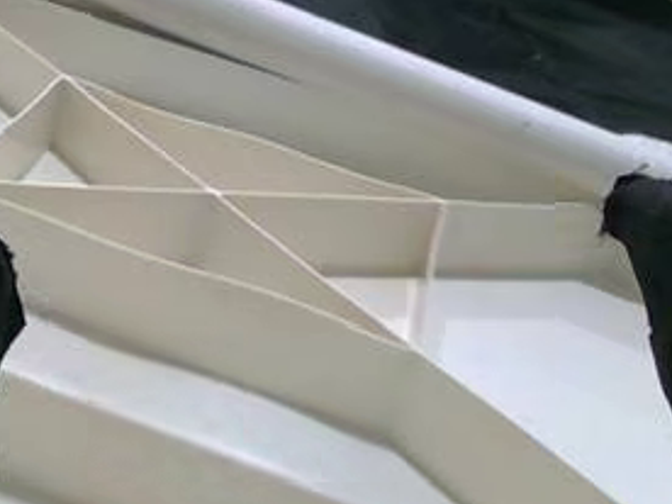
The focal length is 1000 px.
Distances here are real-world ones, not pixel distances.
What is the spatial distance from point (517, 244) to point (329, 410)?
0.459 feet

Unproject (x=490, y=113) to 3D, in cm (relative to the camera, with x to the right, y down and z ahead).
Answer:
(6.8, -6.2, 44.0)

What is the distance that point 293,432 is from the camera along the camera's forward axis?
0.28 meters

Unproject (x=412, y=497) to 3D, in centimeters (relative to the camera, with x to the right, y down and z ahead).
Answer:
(2.0, 6.5, 27.5)

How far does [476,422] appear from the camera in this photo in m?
0.28

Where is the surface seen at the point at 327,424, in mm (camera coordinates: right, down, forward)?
(-3, 49, 292)

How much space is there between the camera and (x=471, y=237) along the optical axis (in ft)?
1.28

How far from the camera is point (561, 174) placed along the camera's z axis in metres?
0.44

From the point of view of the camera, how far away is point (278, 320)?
0.29m

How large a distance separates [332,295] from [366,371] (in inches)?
1.27

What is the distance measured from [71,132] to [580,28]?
0.53 metres

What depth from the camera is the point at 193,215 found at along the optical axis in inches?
12.97

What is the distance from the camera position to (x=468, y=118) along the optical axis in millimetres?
442

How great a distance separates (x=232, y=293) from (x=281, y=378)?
2.8 centimetres

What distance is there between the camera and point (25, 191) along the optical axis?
0.978 feet

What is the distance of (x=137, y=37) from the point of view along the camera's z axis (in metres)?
0.46

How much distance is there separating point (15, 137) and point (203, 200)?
0.285 ft
